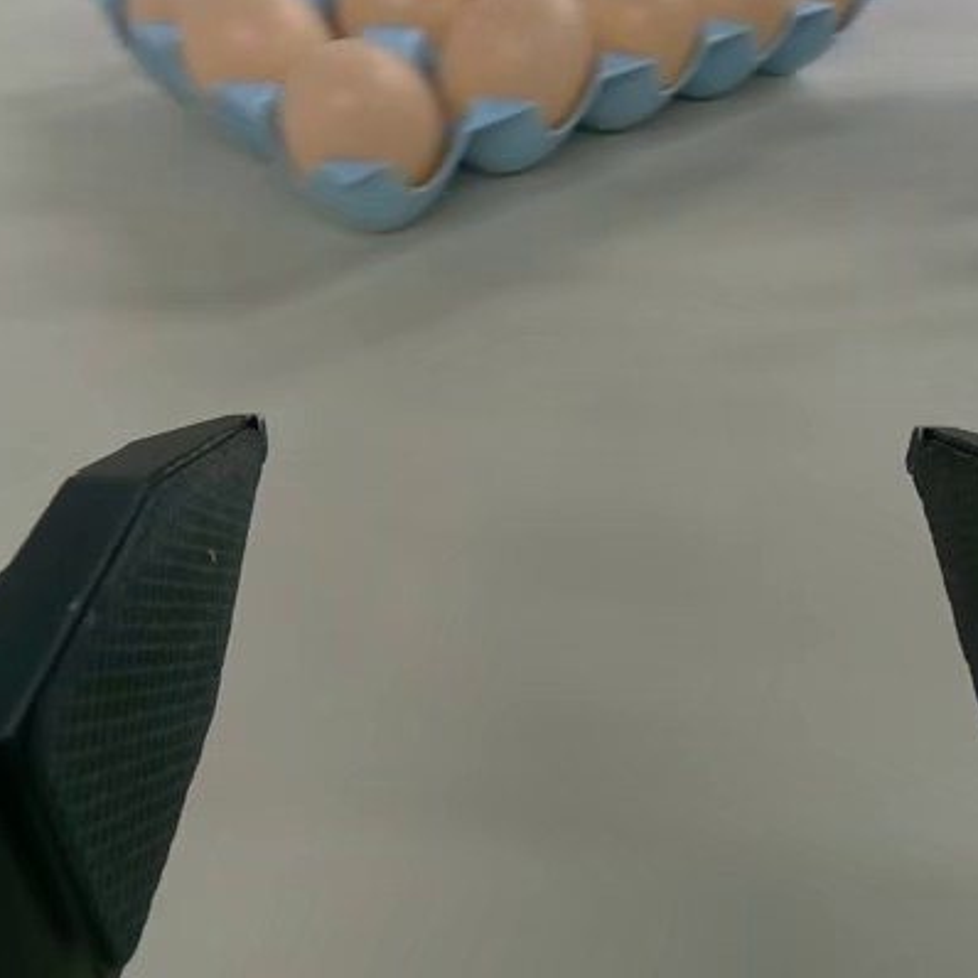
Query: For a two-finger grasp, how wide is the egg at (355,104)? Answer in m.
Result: approximately 0.040 m
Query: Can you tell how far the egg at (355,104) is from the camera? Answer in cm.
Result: approximately 24.0 cm
